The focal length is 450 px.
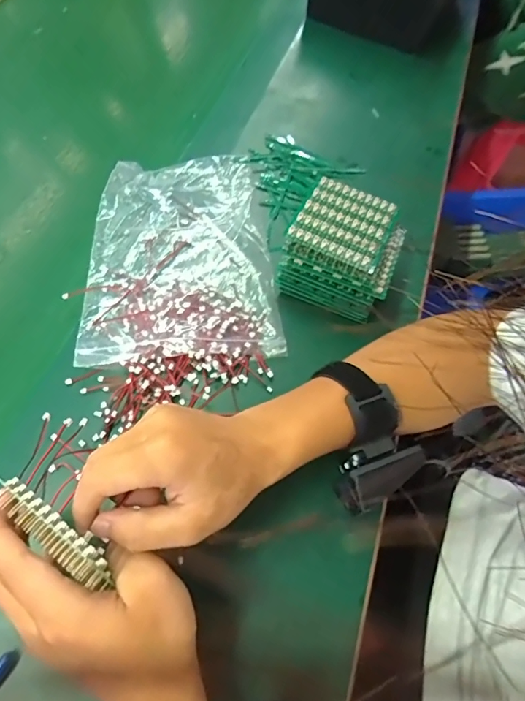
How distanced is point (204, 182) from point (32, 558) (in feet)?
1.240

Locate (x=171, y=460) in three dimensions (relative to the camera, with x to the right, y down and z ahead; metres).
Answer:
(-0.049, 0.058, 0.243)

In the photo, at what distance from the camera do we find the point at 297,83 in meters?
0.586

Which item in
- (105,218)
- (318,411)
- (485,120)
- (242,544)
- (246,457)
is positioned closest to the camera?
(246,457)

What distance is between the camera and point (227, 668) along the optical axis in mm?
301

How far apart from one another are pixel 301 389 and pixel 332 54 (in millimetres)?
554

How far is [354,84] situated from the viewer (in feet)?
1.990

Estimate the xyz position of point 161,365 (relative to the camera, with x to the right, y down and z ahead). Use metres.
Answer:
(-0.085, 0.011, 0.376)

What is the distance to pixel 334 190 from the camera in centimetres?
40.1

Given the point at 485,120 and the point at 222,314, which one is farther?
the point at 485,120

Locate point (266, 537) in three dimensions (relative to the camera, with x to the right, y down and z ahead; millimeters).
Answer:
(3, 140, 342)

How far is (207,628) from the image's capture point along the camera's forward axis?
0.312 meters

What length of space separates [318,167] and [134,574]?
443 millimetres

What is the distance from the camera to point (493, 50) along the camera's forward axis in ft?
3.450

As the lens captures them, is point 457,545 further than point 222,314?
Yes

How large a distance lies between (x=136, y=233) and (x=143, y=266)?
0.137 ft

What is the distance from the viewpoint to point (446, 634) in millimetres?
445

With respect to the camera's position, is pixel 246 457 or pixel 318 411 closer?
pixel 246 457

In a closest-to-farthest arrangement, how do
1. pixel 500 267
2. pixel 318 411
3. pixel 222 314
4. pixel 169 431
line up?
1. pixel 169 431
2. pixel 318 411
3. pixel 222 314
4. pixel 500 267

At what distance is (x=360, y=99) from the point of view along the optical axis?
59.4cm

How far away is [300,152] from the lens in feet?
1.690

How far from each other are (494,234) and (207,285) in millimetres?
728

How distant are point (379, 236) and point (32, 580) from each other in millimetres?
337
